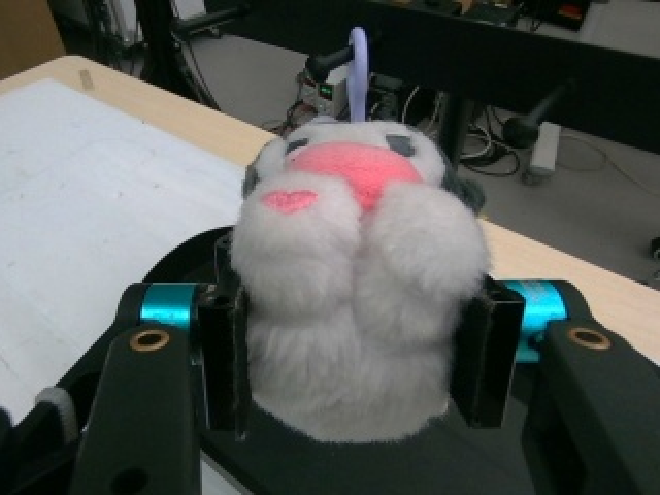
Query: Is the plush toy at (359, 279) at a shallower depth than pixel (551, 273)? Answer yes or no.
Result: yes
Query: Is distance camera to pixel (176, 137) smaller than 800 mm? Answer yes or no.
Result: yes
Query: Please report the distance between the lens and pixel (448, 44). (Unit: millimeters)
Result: 156 mm
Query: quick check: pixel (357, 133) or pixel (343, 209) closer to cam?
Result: pixel (343, 209)
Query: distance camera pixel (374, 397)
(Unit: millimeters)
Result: 81 mm
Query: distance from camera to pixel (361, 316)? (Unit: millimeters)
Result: 79 mm
